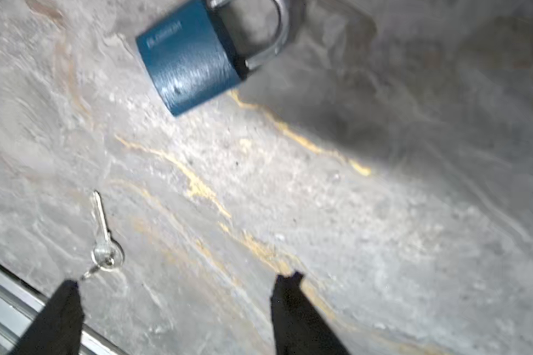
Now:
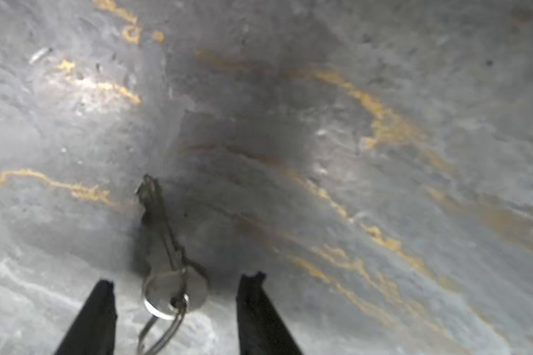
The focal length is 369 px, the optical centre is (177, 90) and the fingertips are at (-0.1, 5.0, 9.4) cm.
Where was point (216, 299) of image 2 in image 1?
[127, 265]
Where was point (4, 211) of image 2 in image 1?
[38, 196]
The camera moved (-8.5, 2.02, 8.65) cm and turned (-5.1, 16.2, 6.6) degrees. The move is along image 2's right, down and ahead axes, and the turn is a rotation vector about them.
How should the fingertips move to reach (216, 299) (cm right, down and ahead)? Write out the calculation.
Same point in image 1: (127, 265)
Lens distortion: small
Corrected for the turn = (127, 265) rotated by (5.1, -16.2, -6.6) degrees = (38, 248)
Disparity in x = 38 - 216 = -178 px
Pixels from centre = 38 - 177 = -139 px
Depth = (focal length * move right - pixels from centre * move ahead) / disparity = (369 * (-8.5) - (-139) * 8.65) / (-178) = (-3136.5 - (-1202.35)) / (-178) = -1934.15 / (-178) = 10.9 cm
Right of the camera ~ 1.1 cm
Down from the camera ~ 5.8 cm
Offset = (right, down, depth) - fingertips = (1.1, 5.8, 10.9) - (-0.1, 5.0, 9.4) = (1.2, 0.8, 1.5) cm
If I closed now, would that point be between the fingertips? maybe
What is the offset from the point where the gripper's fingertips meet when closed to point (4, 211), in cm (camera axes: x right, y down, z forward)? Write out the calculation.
Same point in image 1: (38, 196)
Lens distortion: small
Corrected for the turn = (38, 196) rotated by (5.1, -16.2, -6.6) degrees = (-79, 199)
Disparity in x = -79 - 4 = -83 px
Pixels from centre = -79 - 177 = -256 px
Depth = (focal length * move right - pixels from centre * move ahead) / disparity = (369 * (-8.5) - (-256) * 8.65) / (-83) = (-3136.5 - (-2214.4)) / (-83) = -922.1 / (-83) = 11.1 cm
Right of the camera ~ -5.3 cm
Down from the camera ~ 3.4 cm
Offset = (right, down, depth) - fingertips = (-5.3, 3.4, 11.1) - (-0.1, 5.0, 9.4) = (-5.2, -1.6, 1.7) cm
If I closed now, would that point be between the fingertips? no
